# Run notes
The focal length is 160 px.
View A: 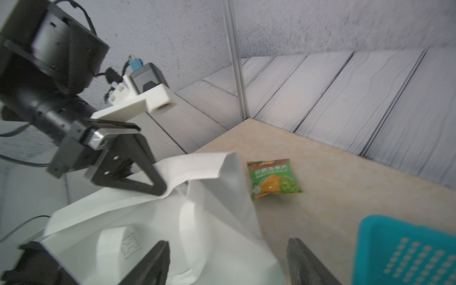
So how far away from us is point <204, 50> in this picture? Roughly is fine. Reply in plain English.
Close to 25 in.
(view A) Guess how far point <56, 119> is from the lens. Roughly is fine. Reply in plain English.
It's 7 in away.
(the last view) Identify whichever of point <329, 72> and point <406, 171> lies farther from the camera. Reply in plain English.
Point <329, 72> is more distant.
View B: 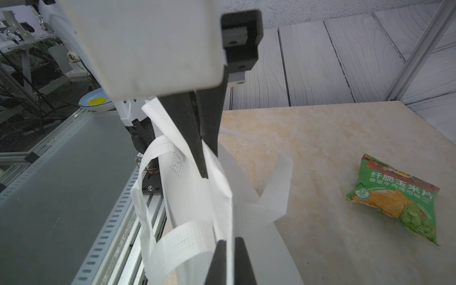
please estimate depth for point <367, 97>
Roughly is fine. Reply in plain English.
Somewhere near 23 in.
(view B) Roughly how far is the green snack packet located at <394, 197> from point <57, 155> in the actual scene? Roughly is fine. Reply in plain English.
approx 36 in
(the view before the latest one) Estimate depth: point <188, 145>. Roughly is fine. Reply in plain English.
Maybe 28 in.
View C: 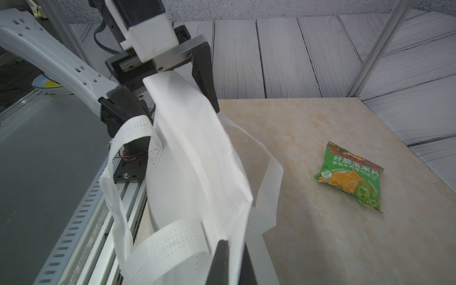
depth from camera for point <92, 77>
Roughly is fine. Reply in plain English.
Close to 12 in.
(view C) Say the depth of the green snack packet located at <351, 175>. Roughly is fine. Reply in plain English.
Its depth is about 13 in.
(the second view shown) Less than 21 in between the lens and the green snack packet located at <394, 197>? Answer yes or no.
yes
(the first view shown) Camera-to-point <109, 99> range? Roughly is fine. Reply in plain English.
8 in from the camera.
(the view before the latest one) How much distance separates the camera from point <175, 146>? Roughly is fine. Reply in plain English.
Around 7 in.
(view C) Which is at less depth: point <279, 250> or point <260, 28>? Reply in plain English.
Looks like point <279, 250>.
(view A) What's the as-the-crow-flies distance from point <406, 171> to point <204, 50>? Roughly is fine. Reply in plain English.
They're about 28 in apart.
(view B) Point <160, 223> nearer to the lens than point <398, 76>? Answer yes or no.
yes
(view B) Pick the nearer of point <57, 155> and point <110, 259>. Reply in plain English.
Point <110, 259> is nearer.
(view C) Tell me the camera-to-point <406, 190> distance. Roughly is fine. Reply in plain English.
Somewhere near 14 in.
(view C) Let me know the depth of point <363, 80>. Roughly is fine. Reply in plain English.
Point <363, 80> sits about 23 in away.
